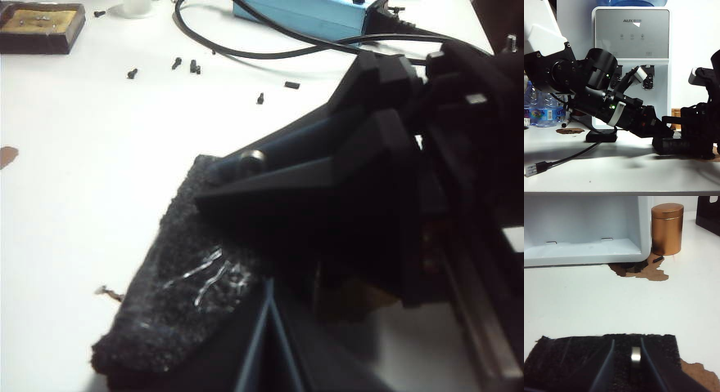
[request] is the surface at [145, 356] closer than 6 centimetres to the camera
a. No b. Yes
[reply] a
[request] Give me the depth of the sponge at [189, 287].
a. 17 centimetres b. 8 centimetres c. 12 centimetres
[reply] c
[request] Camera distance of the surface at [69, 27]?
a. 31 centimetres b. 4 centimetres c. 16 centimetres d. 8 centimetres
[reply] a
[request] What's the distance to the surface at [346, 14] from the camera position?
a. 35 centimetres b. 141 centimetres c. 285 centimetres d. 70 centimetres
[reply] a
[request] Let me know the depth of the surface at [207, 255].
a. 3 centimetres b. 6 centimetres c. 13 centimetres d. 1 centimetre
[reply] c
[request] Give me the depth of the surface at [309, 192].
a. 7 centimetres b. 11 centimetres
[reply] b
